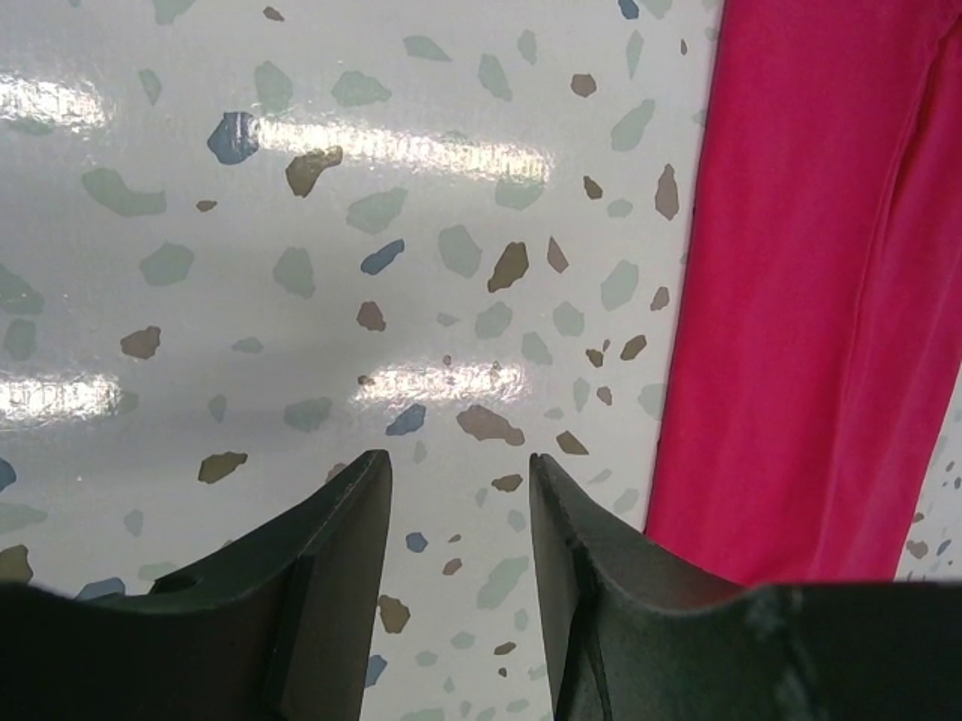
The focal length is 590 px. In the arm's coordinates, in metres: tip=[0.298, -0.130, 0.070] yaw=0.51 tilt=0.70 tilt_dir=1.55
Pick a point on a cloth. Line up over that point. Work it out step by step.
Cloth: pixel (819, 338)
Where the gripper would land: (393, 394)
Error right in the image ≈ 0.209 m
Error up in the image ≈ 0.005 m
Image right, in the arm's axes = (cos(yaw), sin(yaw)) = (cos(0.51), sin(0.51)) = (0.873, 0.488)
Image up, in the arm's axes = (-sin(yaw), cos(yaw)) = (-0.488, 0.873)
Move = error right × image right + error up × image up = 0.209 × (0.873, 0.488) + 0.005 × (-0.488, 0.873) = (0.180, 0.106) m
New position = tip + move = (0.298, -0.130) + (0.180, 0.106) = (0.478, -0.024) m
Length of the move = √(0.180² + 0.106²) = 0.209 m
Lined up before moving (within 0.02 m)? 0.209 ≥ 0.02, so no
